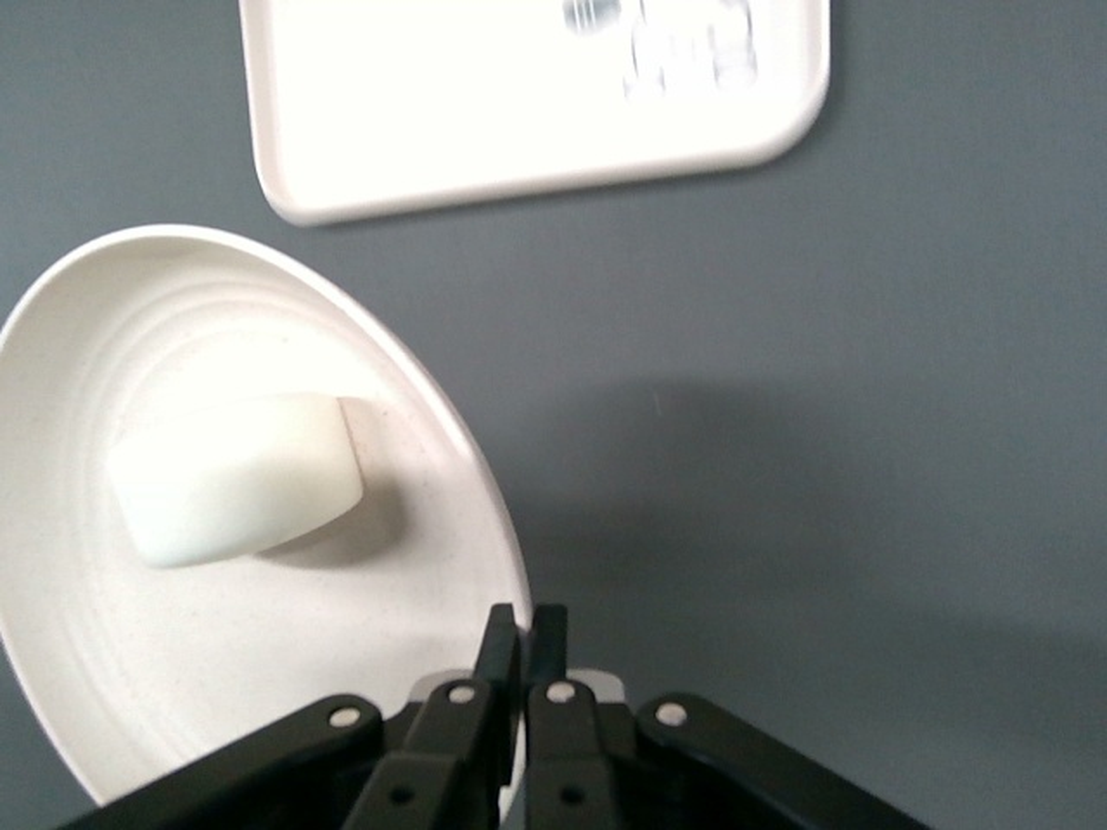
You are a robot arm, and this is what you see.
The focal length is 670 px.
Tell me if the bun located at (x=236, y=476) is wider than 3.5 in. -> no
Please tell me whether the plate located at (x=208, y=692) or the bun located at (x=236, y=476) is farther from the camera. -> the plate
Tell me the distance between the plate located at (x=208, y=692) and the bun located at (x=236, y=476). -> 10.2 cm
